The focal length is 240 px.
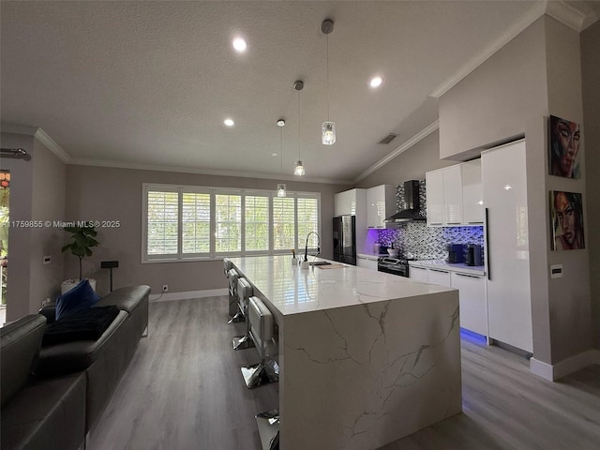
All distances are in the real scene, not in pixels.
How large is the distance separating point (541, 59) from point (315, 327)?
3.22m

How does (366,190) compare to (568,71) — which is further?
(366,190)

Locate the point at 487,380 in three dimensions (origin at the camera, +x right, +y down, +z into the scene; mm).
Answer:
(1704, 1406, 2188)

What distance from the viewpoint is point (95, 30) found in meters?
2.15

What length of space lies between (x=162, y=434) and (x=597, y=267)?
164 inches

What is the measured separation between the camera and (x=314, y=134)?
4.13m

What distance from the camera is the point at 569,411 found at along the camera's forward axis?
1793mm

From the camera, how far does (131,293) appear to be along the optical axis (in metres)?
2.68

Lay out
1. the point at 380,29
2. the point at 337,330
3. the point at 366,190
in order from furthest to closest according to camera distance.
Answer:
the point at 366,190
the point at 380,29
the point at 337,330

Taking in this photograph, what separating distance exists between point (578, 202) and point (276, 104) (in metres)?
3.53

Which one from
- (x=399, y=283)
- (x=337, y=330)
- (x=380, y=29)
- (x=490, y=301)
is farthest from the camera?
(x=490, y=301)

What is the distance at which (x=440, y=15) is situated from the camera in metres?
2.26

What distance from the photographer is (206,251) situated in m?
5.12

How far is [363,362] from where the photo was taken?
57.9 inches

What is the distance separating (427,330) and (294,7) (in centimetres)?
279

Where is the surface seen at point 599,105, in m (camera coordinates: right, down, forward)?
(3.03, -1.21, 2.44)

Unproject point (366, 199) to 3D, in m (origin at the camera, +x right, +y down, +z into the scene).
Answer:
(1.53, -0.60, 5.59)

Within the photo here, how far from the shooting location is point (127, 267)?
4551 mm

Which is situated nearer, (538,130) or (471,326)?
(538,130)

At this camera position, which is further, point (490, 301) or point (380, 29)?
point (490, 301)

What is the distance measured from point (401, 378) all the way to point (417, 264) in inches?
99.1

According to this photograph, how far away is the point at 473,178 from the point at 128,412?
4.43 meters

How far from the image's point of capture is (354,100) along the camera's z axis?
3.38 m
